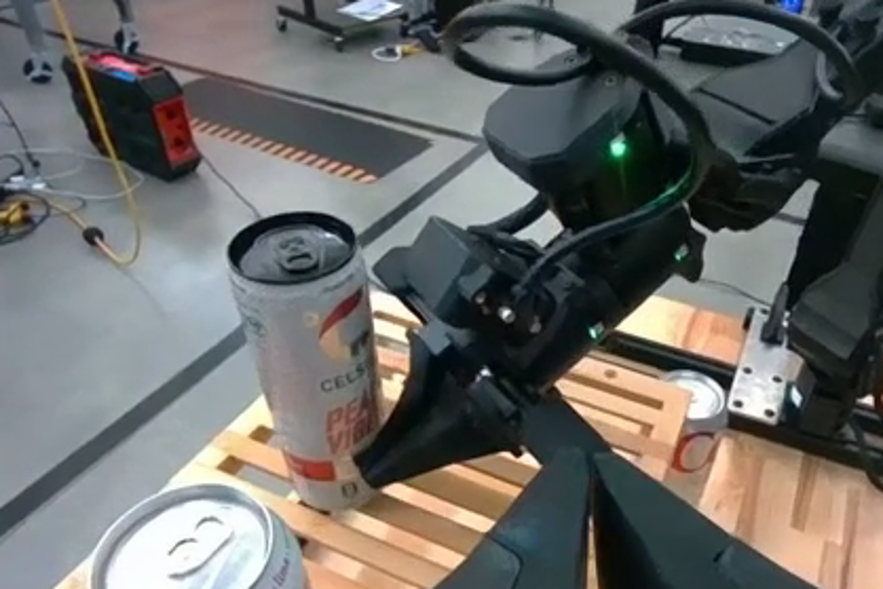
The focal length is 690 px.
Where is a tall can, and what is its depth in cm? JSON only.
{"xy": [298, 269], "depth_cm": 29.2}
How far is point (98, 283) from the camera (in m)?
2.220
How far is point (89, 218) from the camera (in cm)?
251.0
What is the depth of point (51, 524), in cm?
152.7
